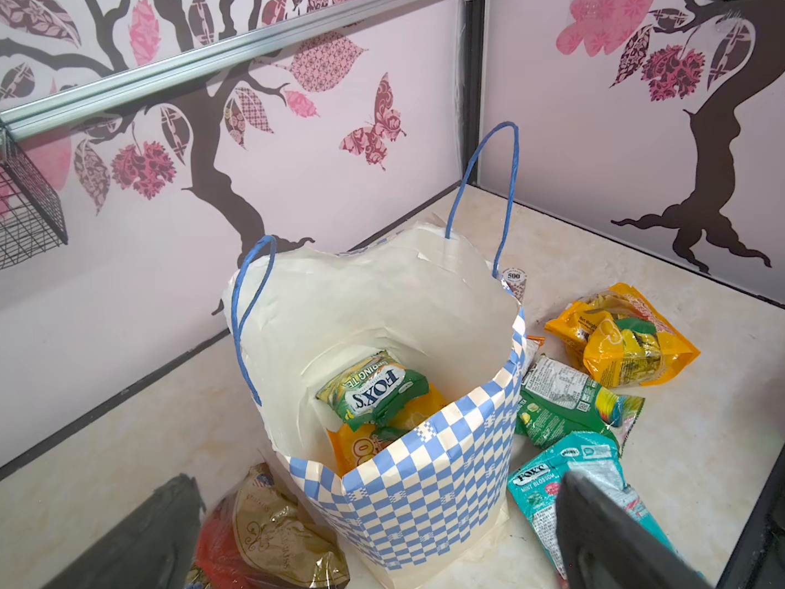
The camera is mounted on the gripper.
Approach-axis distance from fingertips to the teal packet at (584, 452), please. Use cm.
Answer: 24.3
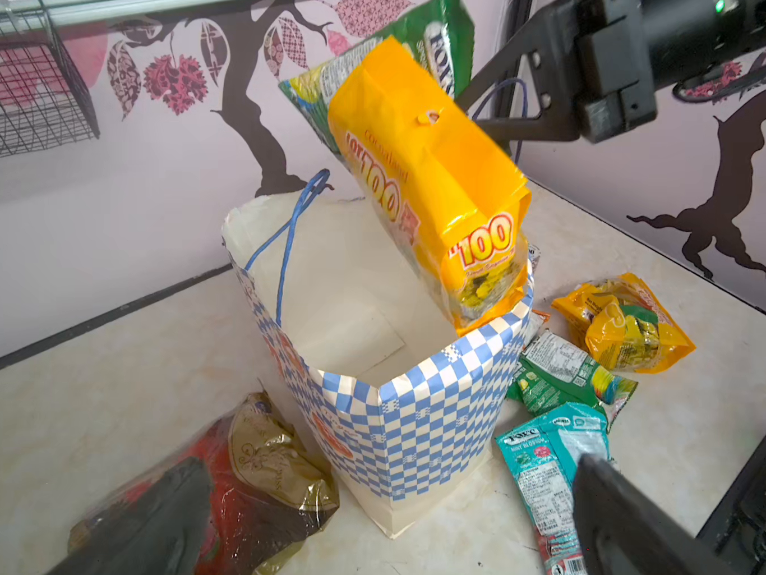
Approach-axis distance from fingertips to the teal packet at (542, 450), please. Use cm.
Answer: 24.4
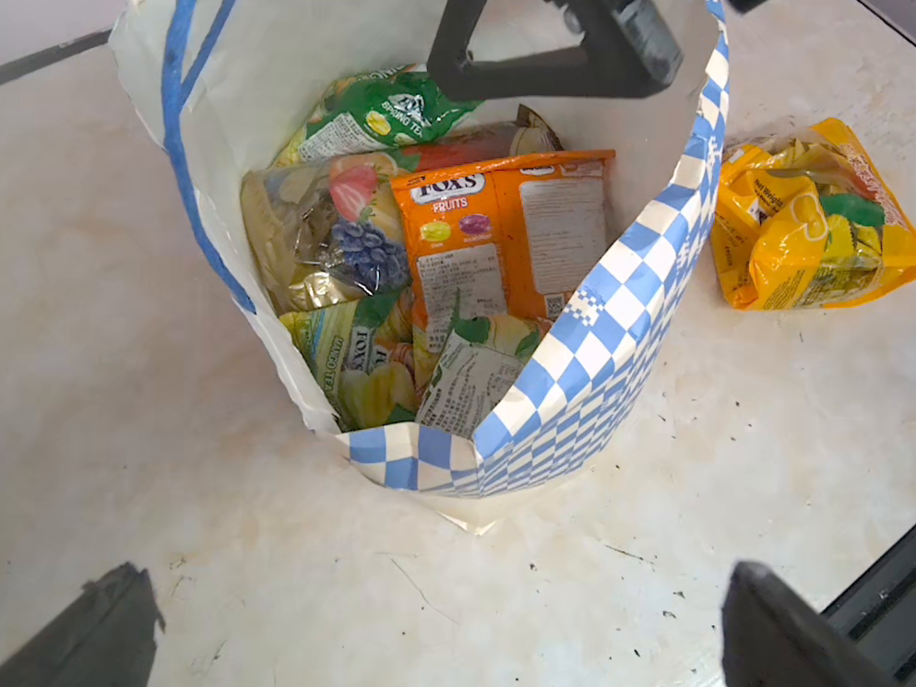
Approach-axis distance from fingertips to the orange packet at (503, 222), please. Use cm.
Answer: 26.5
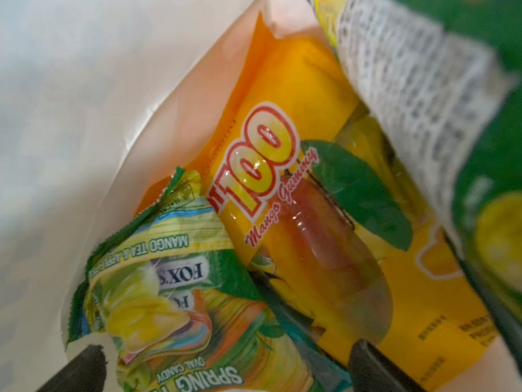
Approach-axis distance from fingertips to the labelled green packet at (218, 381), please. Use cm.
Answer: 2.2
